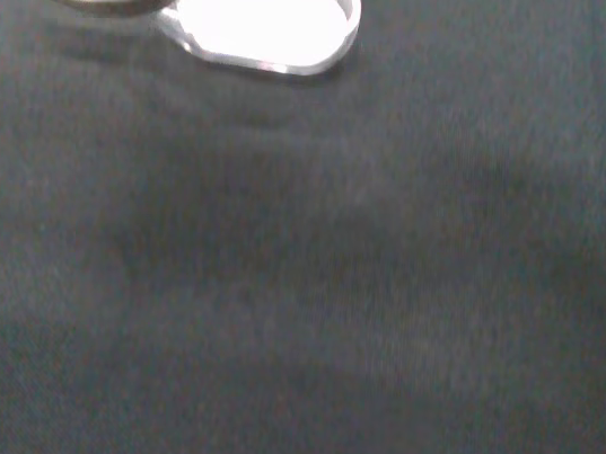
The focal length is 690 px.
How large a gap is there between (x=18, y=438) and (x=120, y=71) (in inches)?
4.47

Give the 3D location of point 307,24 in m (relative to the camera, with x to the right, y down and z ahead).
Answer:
(0.001, -0.064, 0.220)

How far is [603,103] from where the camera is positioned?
0.685ft

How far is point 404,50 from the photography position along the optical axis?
22.0 centimetres

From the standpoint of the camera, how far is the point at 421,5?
9.07 inches

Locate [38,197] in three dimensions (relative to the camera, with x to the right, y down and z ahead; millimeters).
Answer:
(-73, -8, 192)

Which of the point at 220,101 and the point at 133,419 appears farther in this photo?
the point at 220,101

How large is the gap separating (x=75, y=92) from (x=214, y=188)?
0.057 metres

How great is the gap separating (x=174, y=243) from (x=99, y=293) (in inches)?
0.90

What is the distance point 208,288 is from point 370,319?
4.2cm

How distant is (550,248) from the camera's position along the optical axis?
183 millimetres

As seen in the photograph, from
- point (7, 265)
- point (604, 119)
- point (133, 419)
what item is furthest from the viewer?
point (604, 119)

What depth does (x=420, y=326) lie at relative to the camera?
0.563 feet

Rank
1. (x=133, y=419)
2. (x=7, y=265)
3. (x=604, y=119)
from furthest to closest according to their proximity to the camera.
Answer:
(x=604, y=119) > (x=7, y=265) > (x=133, y=419)

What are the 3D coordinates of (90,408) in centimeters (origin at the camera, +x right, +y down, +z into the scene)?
(-5.0, 4.3, 16.1)

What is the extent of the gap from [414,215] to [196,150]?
0.065 metres

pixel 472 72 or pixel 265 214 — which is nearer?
pixel 265 214

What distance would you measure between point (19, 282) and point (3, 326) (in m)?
0.012

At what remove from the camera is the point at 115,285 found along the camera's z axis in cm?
17.8

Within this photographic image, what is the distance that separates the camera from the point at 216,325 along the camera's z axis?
0.563 ft

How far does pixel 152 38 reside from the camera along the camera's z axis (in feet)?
0.731

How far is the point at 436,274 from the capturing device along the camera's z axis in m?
0.179
